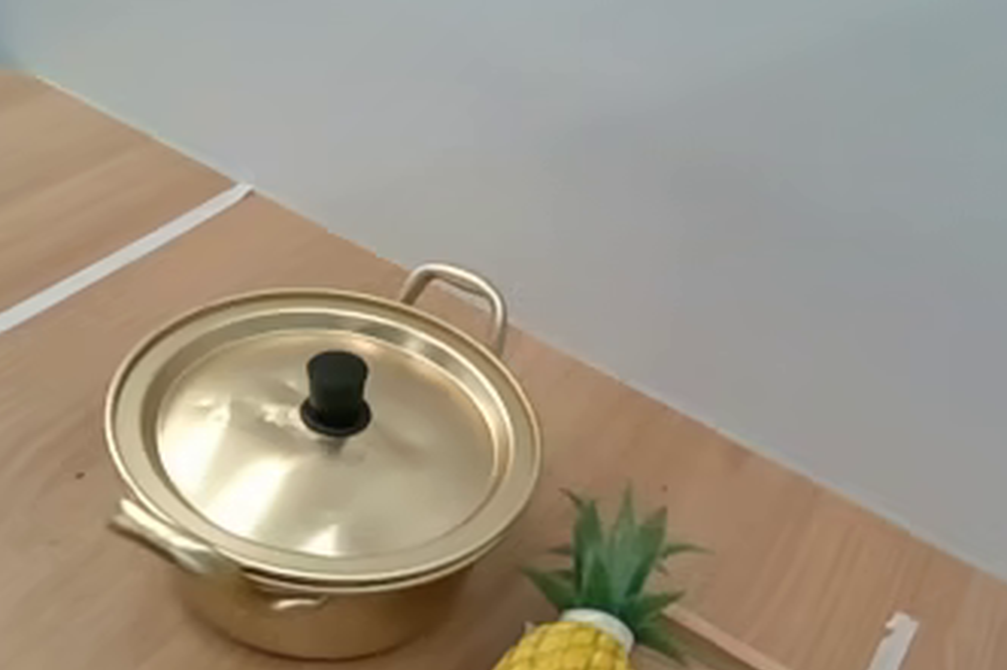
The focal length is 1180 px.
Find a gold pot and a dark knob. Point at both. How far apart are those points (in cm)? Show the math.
Gold pot: pixel (323, 447), depth ≈ 45.3 cm
Dark knob: pixel (335, 371), depth ≈ 45.1 cm
Offset in the image plane ≈ 2.9 cm
Depth offset = 45.3 - 45.1 = 0.2 cm
Total distance = sqrt(offset in the image plane^2 + depth offset^2) = sqrt(2.9^2 + 0.2^2) = 2.9 cm
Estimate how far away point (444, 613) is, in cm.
48.9
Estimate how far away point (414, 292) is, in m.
0.539
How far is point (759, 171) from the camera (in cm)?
53.2
